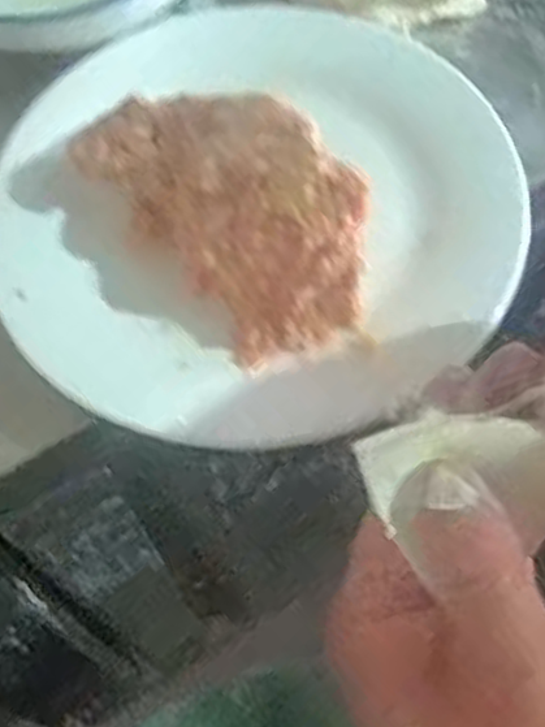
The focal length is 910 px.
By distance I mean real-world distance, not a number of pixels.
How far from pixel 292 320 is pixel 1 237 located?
129mm

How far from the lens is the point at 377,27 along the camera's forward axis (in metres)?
0.430

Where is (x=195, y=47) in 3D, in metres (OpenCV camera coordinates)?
(-0.036, -0.150, 0.417)

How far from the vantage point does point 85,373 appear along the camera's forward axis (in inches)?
13.74

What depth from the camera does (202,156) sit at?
0.350m

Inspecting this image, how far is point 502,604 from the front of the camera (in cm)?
24.8

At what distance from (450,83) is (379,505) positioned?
22.9 centimetres

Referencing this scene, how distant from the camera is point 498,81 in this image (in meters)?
0.433

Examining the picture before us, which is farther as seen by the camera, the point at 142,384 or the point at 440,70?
the point at 440,70

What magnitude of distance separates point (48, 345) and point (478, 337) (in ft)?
0.543

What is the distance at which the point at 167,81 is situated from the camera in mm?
413

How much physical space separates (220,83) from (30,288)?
13.5cm

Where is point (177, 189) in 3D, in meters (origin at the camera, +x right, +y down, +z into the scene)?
(-0.038, -0.071, 0.361)

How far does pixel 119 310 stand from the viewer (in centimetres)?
37.3

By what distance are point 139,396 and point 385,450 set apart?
4.61 inches

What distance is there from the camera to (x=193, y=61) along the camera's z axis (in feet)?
1.366

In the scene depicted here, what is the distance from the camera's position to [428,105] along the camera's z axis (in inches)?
16.13

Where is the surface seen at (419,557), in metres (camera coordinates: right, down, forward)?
(0.040, 0.052, 0.257)

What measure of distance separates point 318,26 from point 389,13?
3.9 cm
